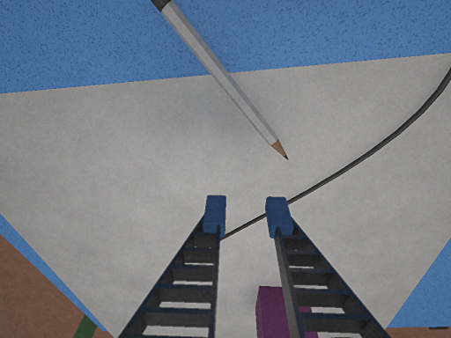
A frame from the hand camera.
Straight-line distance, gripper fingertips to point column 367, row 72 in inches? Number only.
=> 4.3
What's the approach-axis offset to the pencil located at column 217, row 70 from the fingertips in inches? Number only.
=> 1.9
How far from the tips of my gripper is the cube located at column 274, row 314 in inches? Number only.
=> 7.7
